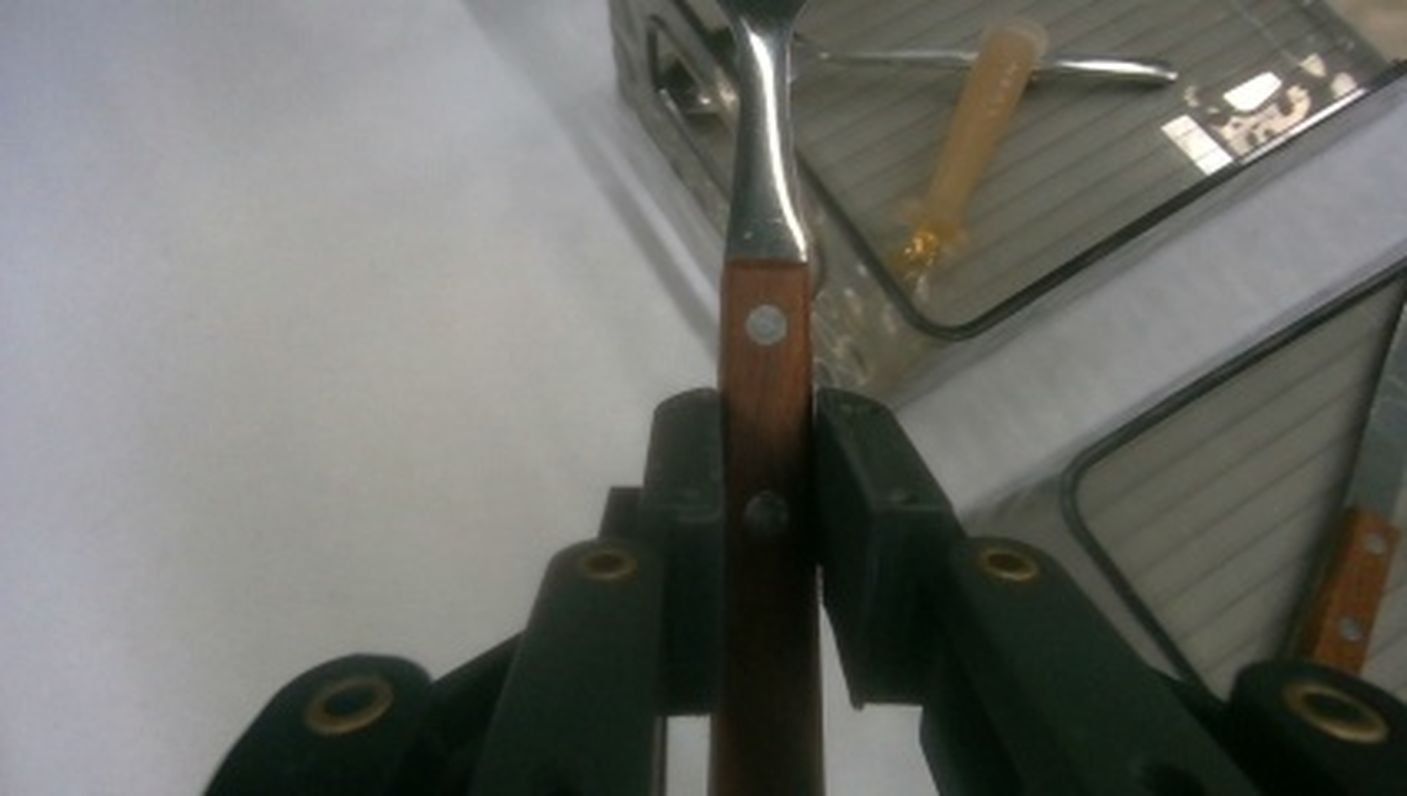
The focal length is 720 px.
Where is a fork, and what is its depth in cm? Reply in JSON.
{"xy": [764, 283], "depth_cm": 8.9}
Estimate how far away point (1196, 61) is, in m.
0.265
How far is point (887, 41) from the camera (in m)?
0.262
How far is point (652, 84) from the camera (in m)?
0.216
